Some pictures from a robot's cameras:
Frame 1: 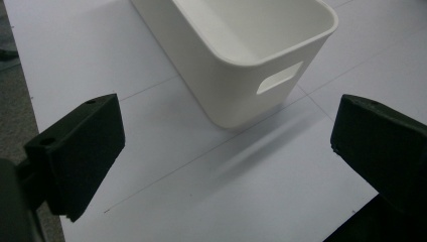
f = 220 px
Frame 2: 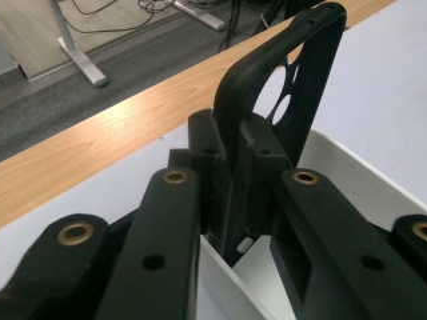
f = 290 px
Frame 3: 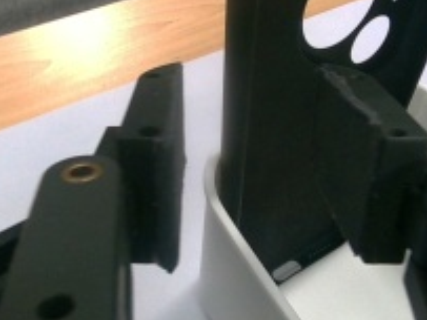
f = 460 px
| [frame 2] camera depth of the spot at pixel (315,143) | 7 inches |
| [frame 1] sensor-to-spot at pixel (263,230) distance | 7 inches |
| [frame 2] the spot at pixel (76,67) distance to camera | 59 inches |
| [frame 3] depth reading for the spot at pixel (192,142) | 10 inches |
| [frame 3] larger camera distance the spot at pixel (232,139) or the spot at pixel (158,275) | the spot at pixel (158,275) |
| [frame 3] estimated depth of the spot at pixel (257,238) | 7 inches |
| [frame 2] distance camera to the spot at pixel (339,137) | 12 inches |
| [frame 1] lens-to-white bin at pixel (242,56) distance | 10 inches |
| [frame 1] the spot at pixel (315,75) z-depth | 10 inches |
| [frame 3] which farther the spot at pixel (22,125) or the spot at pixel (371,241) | the spot at pixel (22,125) |
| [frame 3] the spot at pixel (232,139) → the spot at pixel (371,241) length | 2 inches |
